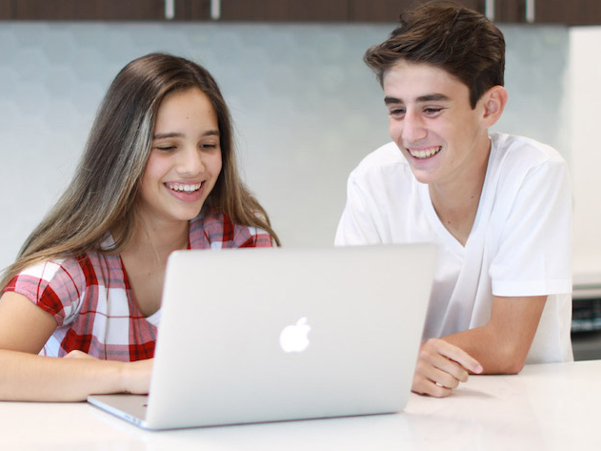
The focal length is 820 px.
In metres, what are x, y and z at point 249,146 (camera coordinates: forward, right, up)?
(3.15, -0.20, 0.30)

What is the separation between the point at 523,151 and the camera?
1.79m

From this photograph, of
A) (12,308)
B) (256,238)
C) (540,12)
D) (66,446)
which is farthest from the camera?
(540,12)

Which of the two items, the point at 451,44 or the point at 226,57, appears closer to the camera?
the point at 451,44

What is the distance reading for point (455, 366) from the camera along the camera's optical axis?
143cm

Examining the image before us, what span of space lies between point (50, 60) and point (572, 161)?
214cm

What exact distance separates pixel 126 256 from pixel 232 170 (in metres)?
0.31

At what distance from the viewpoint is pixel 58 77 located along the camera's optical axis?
115 inches

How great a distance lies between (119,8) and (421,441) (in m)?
1.98

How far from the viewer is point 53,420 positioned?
1.22 metres

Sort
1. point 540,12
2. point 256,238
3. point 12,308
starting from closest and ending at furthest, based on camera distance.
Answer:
point 12,308
point 256,238
point 540,12

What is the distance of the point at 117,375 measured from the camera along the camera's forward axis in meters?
1.33

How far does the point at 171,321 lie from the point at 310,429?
0.28 m

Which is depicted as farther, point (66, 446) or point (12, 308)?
point (12, 308)

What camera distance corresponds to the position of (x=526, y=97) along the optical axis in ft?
11.3

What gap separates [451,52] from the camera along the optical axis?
5.59 ft

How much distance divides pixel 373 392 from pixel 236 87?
2047mm

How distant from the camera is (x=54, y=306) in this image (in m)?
1.56

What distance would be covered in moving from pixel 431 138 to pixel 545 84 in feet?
6.25

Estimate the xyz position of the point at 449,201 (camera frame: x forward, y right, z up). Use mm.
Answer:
(1870, 336, 54)

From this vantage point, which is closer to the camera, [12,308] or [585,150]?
[12,308]

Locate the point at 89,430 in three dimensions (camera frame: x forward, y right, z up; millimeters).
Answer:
(1175, -303, -294)

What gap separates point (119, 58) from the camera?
2.96 meters
